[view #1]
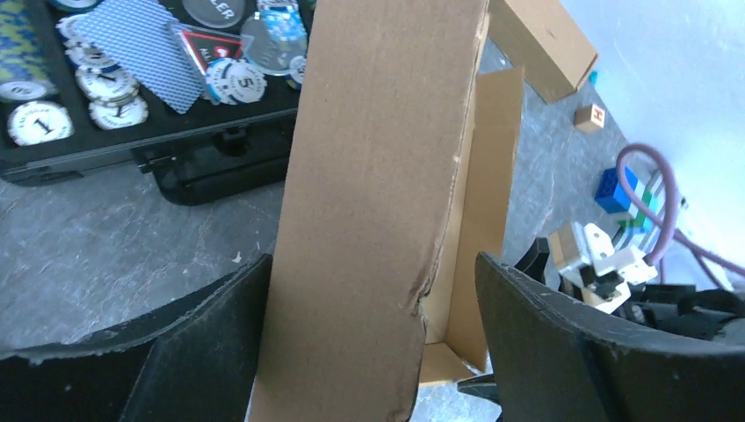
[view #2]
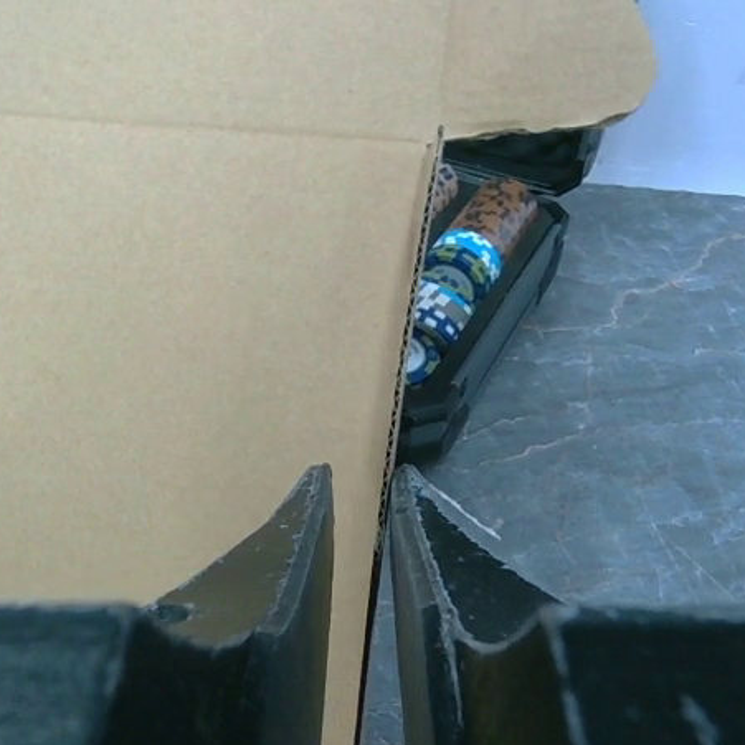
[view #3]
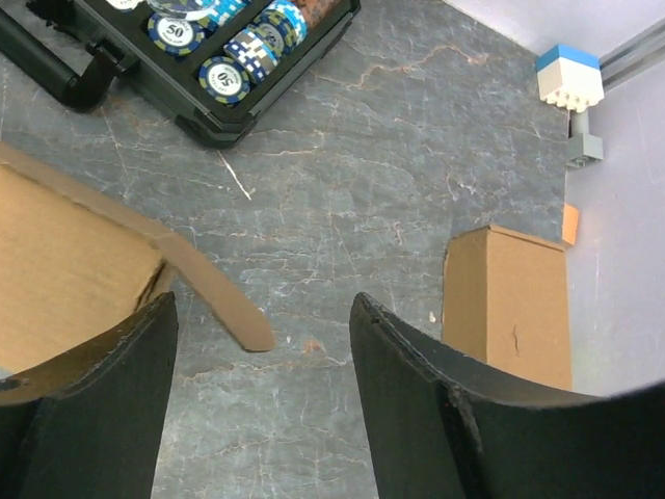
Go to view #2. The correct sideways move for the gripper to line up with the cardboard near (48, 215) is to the left.
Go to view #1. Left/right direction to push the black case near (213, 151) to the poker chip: left.
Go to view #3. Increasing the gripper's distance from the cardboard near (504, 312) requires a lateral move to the left.
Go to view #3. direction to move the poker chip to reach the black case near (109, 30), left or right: left
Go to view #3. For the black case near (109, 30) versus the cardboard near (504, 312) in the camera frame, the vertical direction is up.
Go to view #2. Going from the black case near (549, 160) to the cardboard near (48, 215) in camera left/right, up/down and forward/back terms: 0.20 m left, 0.09 m down and 0.23 m back.
